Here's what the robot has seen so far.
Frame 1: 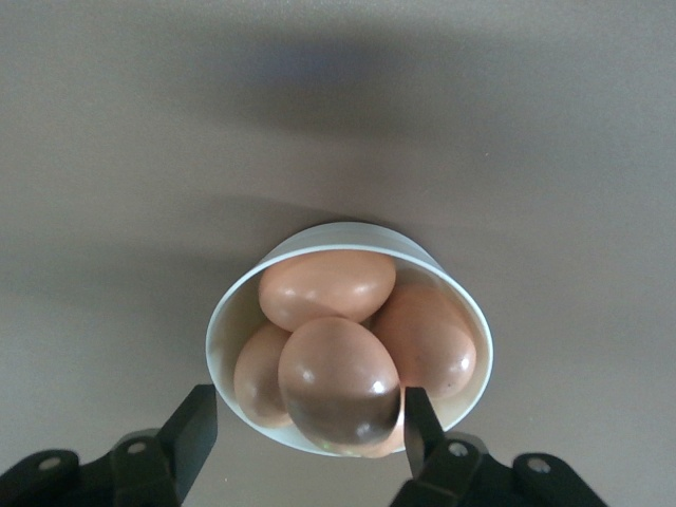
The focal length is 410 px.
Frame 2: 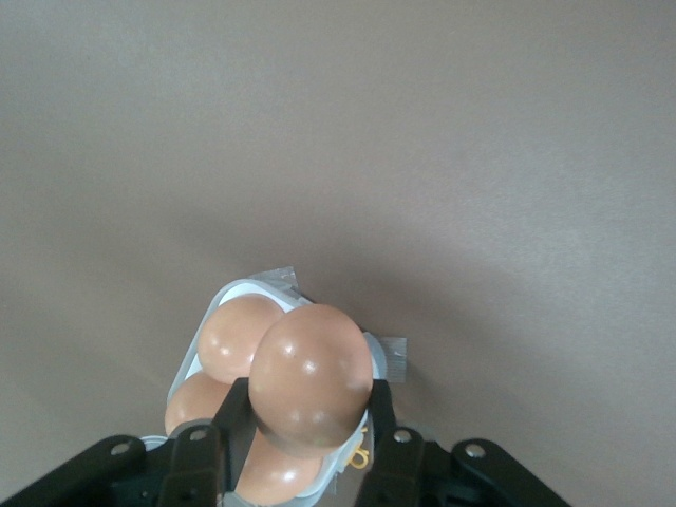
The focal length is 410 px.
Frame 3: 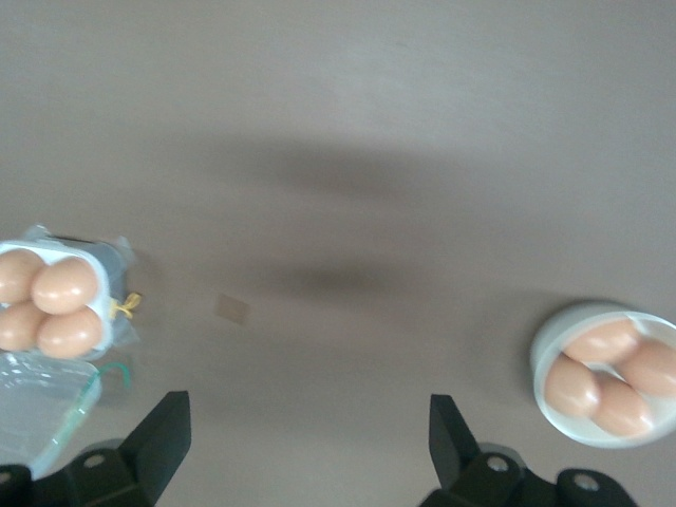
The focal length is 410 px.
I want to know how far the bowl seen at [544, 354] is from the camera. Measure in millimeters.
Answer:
324 mm
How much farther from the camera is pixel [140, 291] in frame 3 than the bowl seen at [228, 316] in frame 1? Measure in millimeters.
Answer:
207 mm
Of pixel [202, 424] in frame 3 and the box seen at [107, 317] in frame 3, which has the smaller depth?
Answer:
the box seen at [107, 317] in frame 3
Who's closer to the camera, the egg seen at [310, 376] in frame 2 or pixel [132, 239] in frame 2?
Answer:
the egg seen at [310, 376] in frame 2
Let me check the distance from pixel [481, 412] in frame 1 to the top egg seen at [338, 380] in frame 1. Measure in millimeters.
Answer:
154 mm
